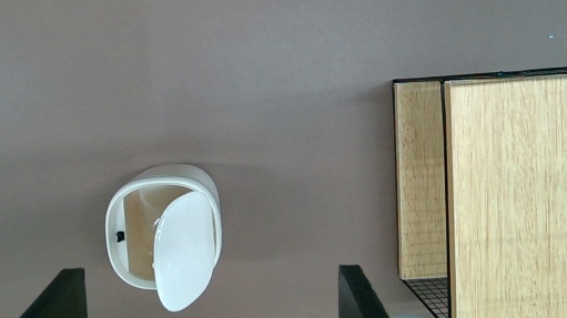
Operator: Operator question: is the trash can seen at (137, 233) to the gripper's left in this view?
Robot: Yes
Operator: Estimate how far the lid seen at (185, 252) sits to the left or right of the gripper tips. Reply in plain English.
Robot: For the fingers to line up with the lid seen at (185, 252), the hand should shift 55 mm to the left.
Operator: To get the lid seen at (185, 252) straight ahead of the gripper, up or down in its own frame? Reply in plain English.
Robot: In the gripper's own frame, the vertical direction toward the lid seen at (185, 252) is down.
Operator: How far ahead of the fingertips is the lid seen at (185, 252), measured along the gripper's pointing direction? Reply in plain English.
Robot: The forward distance from the fingertips along the gripper's pointing direction to the lid seen at (185, 252) is 301 mm.
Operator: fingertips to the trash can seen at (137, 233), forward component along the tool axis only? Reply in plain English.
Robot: For the fingertips to be even with the trash can seen at (137, 233), the arm must advance 332 mm.
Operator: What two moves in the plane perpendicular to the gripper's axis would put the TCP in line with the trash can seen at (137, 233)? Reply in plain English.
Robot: The alignment correction needed for the trash can seen at (137, 233) in gripper coordinates is 117 mm to the left and 127 mm down.
